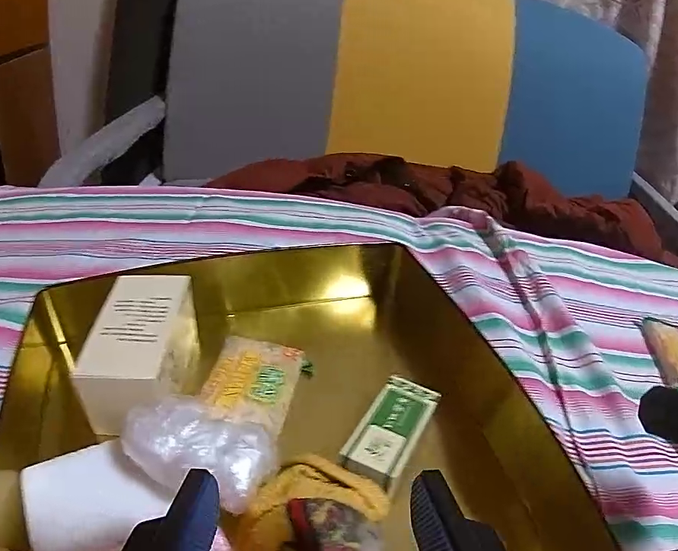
white box (x, y):
column 138, row 341
chair pixel:
column 400, row 66
camera range to the yellow snack packet located at column 247, row 386:
0.251m
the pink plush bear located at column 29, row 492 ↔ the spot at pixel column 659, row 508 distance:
not in frame
